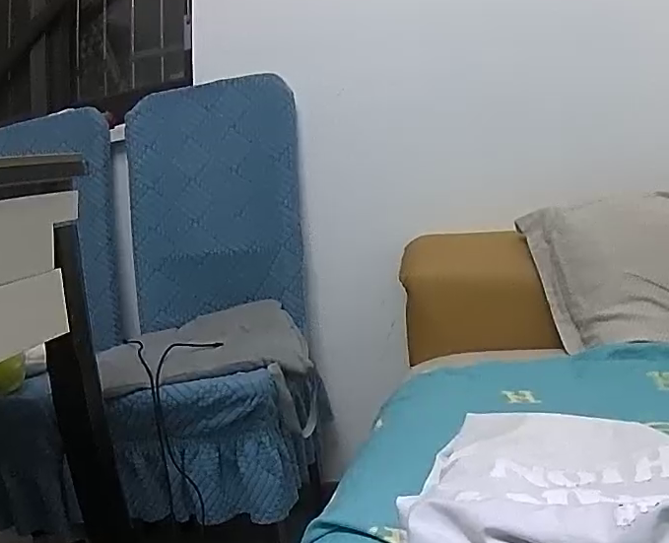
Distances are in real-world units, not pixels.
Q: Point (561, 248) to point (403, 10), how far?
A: Approx. 0.57m
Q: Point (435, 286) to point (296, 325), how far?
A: Approx. 0.31m
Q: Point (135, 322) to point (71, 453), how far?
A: Approx. 0.69m
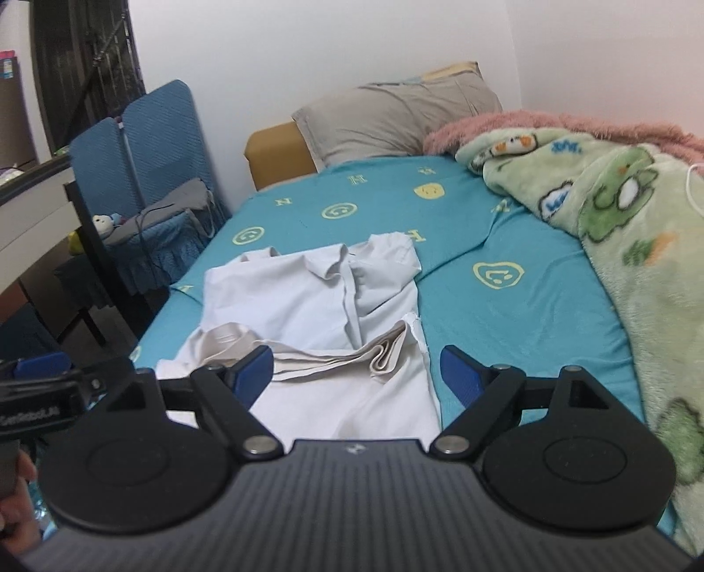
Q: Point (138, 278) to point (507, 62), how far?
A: Approx. 1.63m
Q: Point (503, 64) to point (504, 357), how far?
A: Approx. 1.23m
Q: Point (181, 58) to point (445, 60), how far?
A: Approx. 1.06m
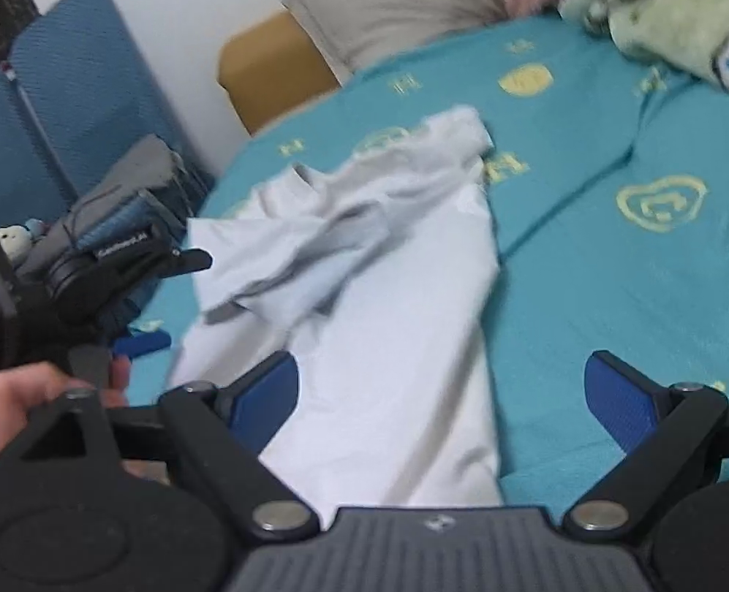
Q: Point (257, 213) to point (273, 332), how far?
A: Approx. 0.23m
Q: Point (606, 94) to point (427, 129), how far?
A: Approx. 0.20m
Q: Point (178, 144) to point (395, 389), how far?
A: Approx. 1.19m
